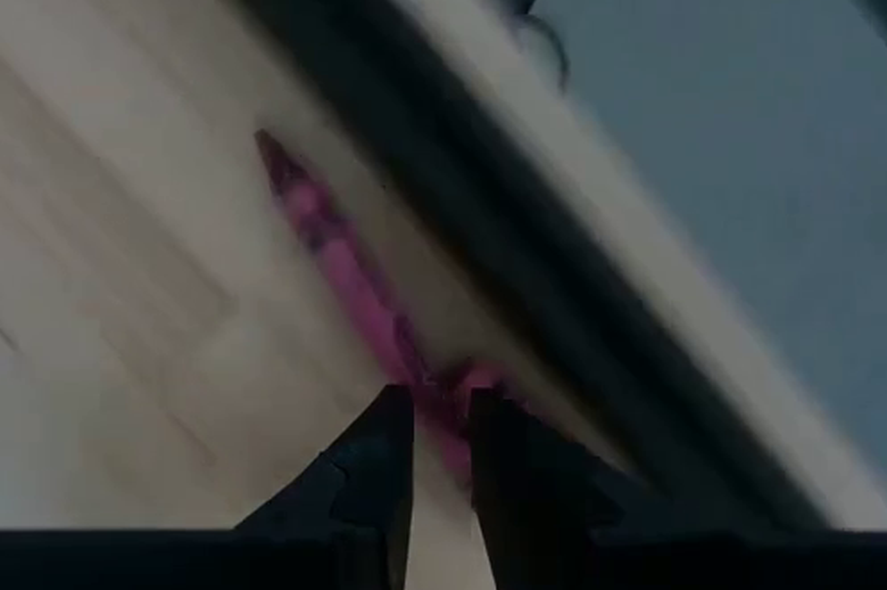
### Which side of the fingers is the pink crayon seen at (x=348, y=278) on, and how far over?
0.019 meters to the left

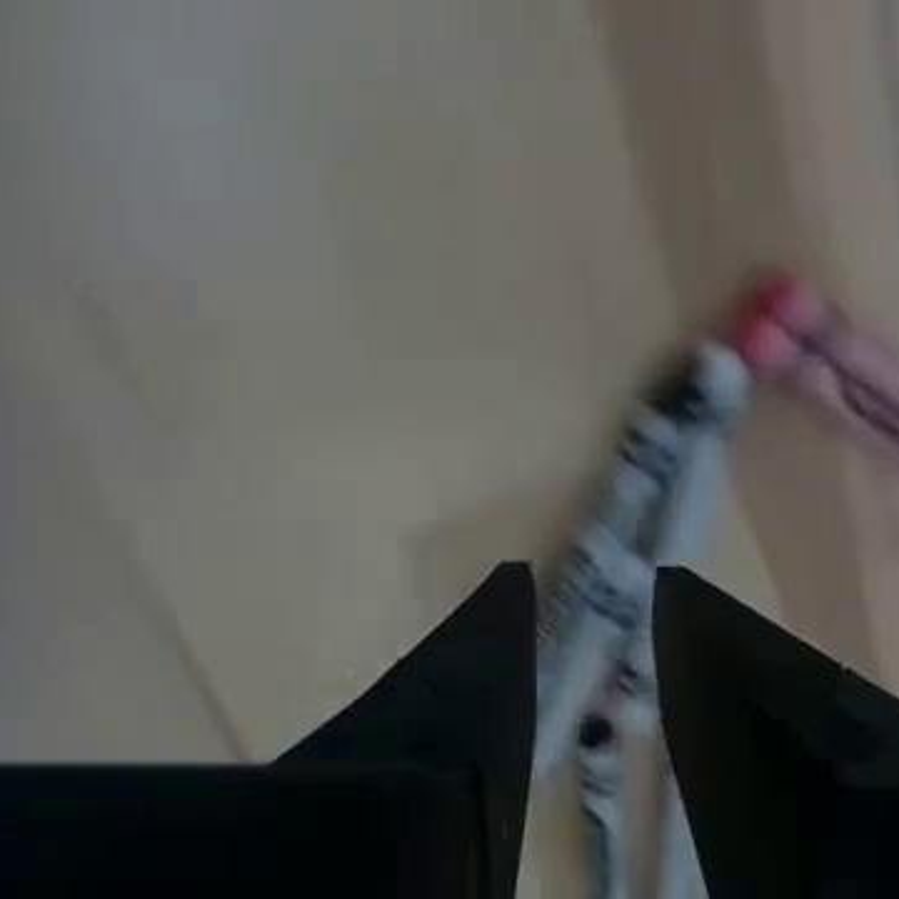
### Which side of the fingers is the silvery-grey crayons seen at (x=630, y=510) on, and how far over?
0.011 meters to the right

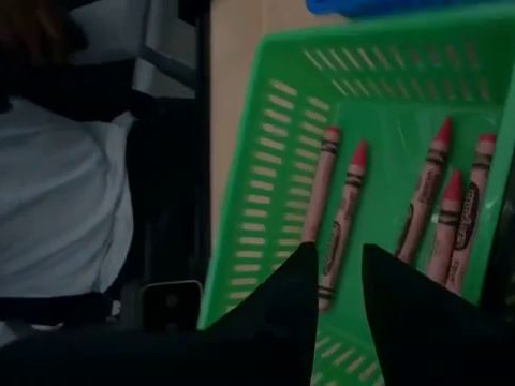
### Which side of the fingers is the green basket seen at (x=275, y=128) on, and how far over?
0.028 meters to the left

